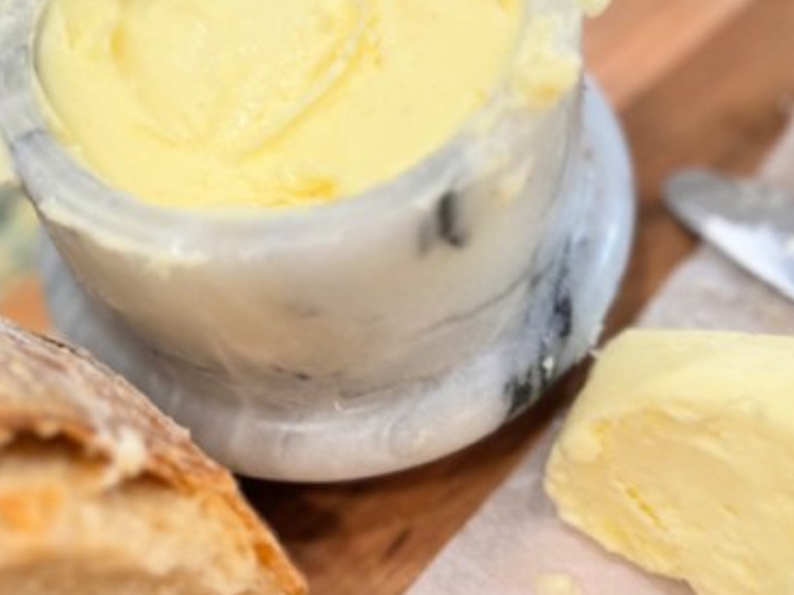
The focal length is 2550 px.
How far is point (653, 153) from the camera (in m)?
0.465
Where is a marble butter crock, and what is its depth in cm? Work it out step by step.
Pixel: (341, 275)
Opposite edges: (46, 275), (623, 249)
Size in pixels = sqrt((623 - 46)^2 + (275 - 249)^2) = 578 px
True size: about 8.8 cm
Distance = focal length * true size / size in pixels = 2550 * 8.8 / 578 = 38.8 cm
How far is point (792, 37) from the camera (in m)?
0.476
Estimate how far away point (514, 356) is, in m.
0.403
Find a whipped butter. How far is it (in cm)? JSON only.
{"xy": [302, 35], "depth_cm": 38.4}
